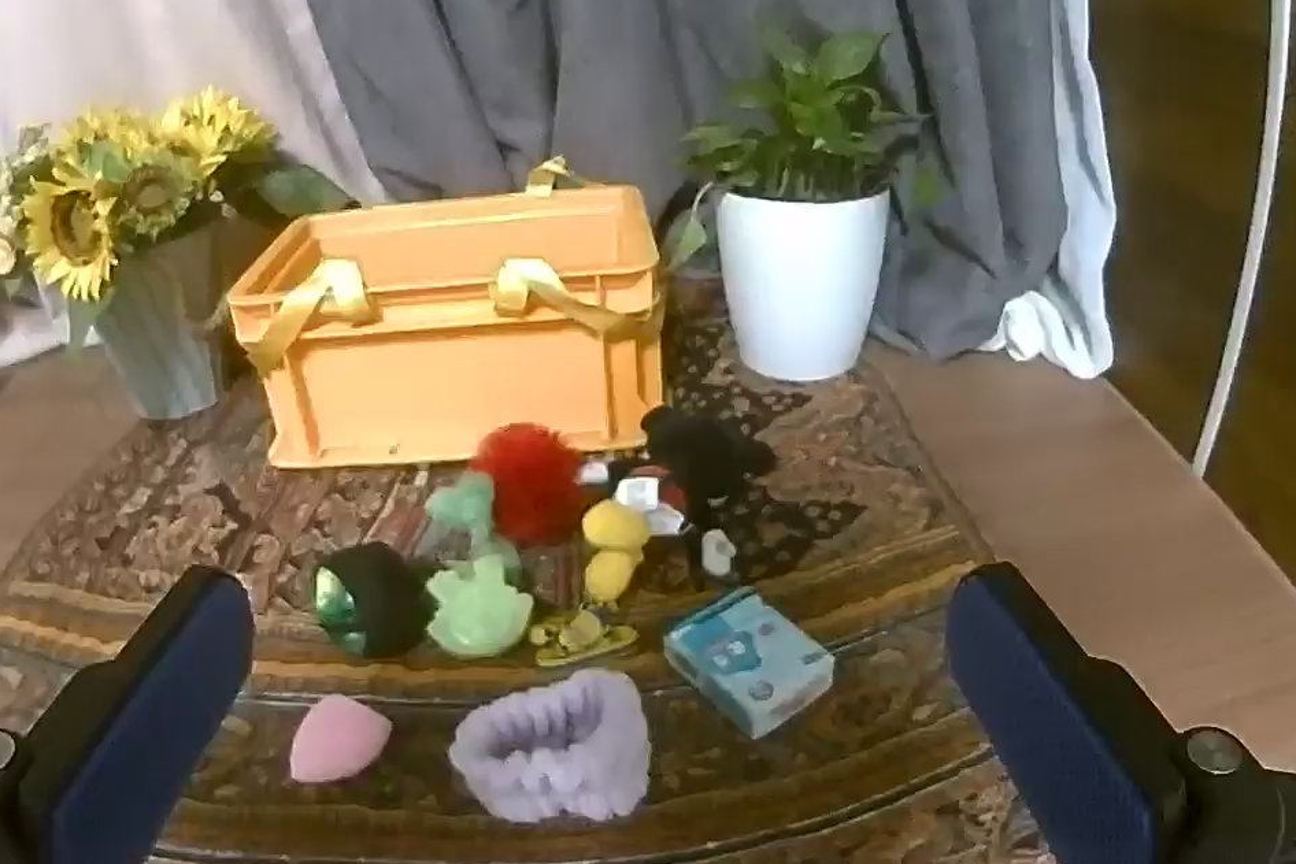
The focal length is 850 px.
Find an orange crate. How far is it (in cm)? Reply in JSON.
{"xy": [458, 327], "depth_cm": 55.0}
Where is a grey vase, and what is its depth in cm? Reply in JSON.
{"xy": [141, 273], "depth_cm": 60.4}
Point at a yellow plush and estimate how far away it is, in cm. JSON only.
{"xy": [615, 547], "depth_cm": 44.8}
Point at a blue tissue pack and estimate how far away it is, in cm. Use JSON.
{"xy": [752, 663], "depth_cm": 37.6}
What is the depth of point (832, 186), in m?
0.63
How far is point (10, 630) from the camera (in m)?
0.43
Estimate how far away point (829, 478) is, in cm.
54.8
